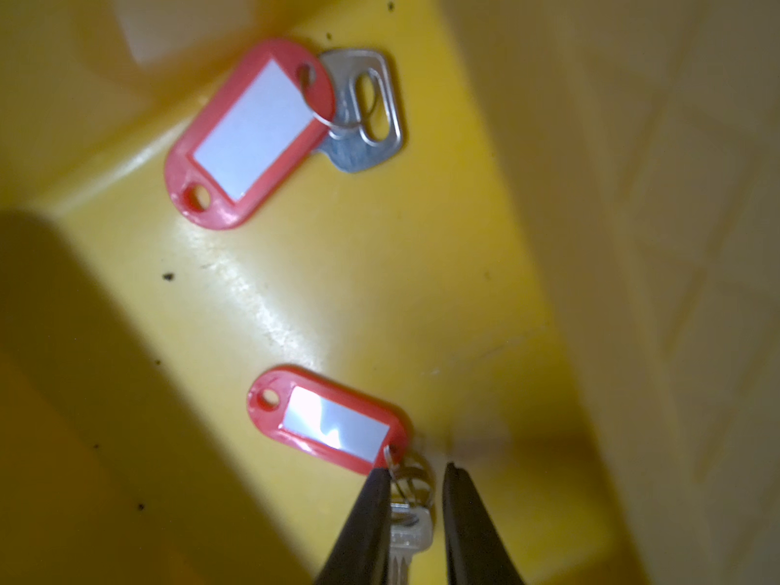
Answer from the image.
the red-tagged key at column 256, row 130 span: 5cm.
distant one of the red-tagged key at column 256, row 130, the silver key at column 412, row 522: The silver key.
straight-line distance the silver key at column 412, row 522 to the red-tagged key at column 256, row 130: 11cm.
